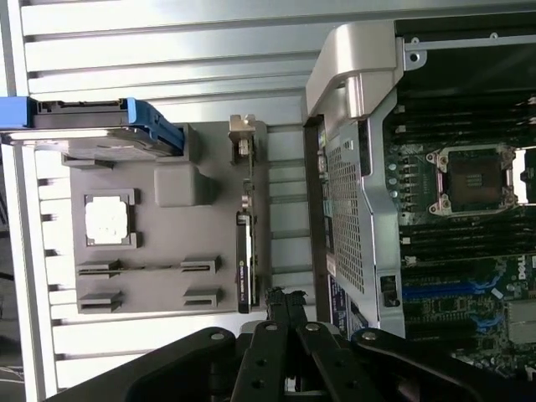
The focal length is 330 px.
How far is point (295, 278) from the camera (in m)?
0.374
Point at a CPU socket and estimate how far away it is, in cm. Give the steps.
Location: (475, 179)
Edge pixels: (437, 181), (512, 179)
Size in the image = √((512 - 437)² + (181 - 179)²) = 75 px
Physical size ≈ 8.3 cm
Distance from the camera = focal length · physical size / size in the image = 330 · 8.3 / 75 = 36.5 cm
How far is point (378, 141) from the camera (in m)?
0.219
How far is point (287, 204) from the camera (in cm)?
37.3
